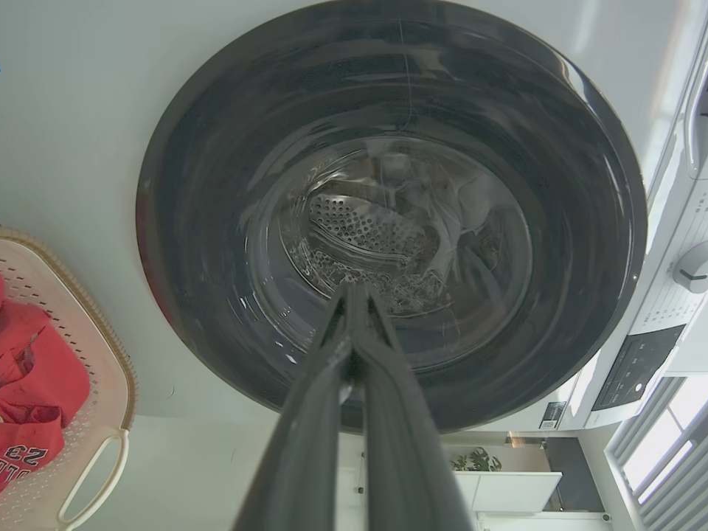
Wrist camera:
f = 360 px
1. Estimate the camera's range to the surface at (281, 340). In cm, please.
Around 44.5 centimetres.
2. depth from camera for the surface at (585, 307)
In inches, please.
Around 13.5 inches.
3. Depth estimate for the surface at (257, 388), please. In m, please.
Around 0.459 metres.
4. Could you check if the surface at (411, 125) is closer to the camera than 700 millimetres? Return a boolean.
True
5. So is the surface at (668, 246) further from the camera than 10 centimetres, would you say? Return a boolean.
True
